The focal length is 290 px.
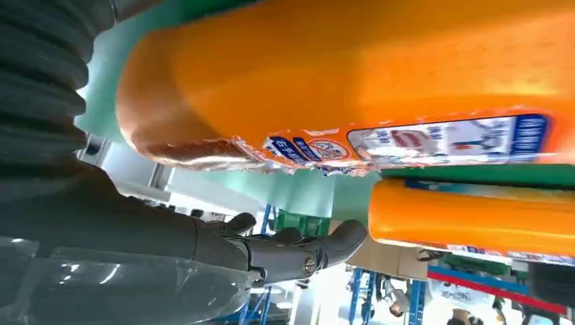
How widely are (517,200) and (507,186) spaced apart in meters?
0.02

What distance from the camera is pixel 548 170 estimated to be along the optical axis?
0.22m

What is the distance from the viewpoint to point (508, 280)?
5.524ft

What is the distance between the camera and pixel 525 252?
0.811ft

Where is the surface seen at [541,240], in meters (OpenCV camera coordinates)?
(0.204, 0.061, 0.233)

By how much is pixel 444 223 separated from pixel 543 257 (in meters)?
0.08

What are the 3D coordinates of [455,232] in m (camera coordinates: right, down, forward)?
(0.149, 0.060, 0.258)

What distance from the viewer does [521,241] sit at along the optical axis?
24.0 centimetres

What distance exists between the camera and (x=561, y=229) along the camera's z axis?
0.23m

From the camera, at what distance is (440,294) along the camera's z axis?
2028mm

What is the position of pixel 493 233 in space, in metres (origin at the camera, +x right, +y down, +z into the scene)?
(0.174, 0.058, 0.246)

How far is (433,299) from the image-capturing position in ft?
6.70

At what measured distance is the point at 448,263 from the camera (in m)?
1.86

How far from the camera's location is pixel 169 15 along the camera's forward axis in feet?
0.48
